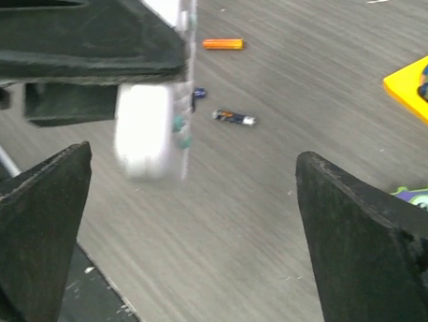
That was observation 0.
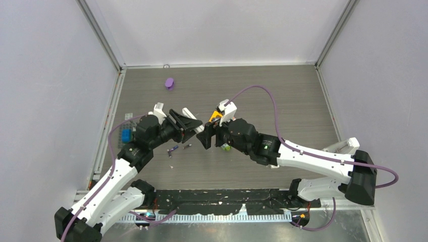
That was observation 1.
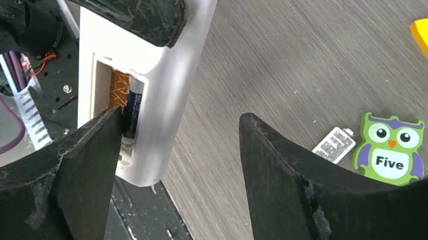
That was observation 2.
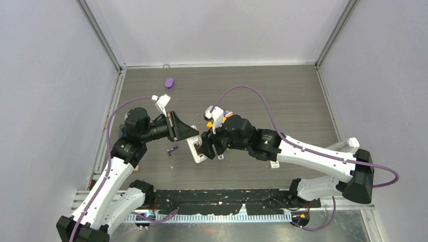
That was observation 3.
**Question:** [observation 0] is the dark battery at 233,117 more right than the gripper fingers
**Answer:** Yes.

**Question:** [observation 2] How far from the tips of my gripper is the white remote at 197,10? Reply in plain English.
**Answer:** Straight-line range from the fingertips to the white remote at 197,10: 5.9 cm.

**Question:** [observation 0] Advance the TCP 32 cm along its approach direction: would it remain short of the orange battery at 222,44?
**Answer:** No.

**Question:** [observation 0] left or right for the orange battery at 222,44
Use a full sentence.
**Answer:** Relative to my fingers, the orange battery at 222,44 is on my right.

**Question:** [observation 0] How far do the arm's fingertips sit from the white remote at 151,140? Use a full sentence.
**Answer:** The white remote at 151,140 sits 2.6 cm from the gripper's fingertips.

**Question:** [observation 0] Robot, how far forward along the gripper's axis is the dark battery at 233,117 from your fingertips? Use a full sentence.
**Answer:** Looking down the gripper's axis, the fingertips are behind the dark battery at 233,117 by 16.1 cm.

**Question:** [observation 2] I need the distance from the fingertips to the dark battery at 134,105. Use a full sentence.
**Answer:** Measured from the fingertips, the dark battery at 134,105 is 2.3 cm away.

